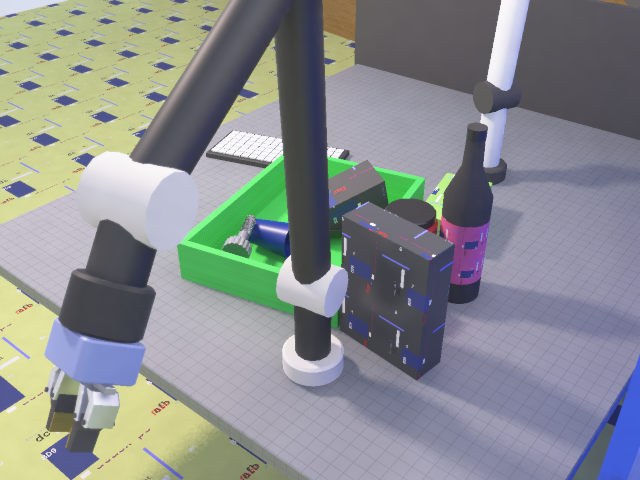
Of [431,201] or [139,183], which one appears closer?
[139,183]

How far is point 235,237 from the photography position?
3.866 ft

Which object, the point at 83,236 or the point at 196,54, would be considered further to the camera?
the point at 83,236

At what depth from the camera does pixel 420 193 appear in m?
1.364

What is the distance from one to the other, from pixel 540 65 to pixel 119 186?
56.80 inches

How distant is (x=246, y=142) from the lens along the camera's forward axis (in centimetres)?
163.3

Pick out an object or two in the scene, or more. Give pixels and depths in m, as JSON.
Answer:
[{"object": "cup", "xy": [271, 236], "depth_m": 1.239}, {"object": "box", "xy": [395, 288], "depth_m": 0.968}]

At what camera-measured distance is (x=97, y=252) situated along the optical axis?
57.6cm

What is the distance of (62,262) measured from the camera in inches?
49.73

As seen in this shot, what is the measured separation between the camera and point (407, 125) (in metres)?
1.751

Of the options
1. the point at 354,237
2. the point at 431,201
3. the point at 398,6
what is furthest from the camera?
the point at 398,6

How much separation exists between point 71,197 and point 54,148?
6.683 ft

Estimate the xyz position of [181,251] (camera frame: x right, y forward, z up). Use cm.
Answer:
(-23.4, 118.8, -1.9)

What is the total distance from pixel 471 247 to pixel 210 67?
2.005 ft

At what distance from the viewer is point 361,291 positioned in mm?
1027

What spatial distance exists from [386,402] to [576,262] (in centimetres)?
49.8

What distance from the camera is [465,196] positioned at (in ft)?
3.475

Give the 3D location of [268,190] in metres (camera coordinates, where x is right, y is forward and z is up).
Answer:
(-0.103, 1.410, 0.099)
